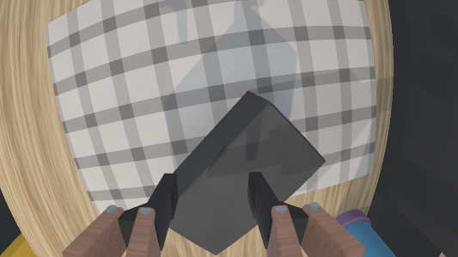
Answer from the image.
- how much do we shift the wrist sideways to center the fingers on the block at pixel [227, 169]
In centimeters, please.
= 1.0 to the right
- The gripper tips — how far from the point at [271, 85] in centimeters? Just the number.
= 13.1
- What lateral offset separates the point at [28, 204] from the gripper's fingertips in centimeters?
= 33.7 to the left
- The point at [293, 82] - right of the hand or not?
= yes
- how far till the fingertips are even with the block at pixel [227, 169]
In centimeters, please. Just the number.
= 1.7
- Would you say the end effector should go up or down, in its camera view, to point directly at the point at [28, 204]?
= down
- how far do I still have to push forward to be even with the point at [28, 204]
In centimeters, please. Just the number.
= 11.3
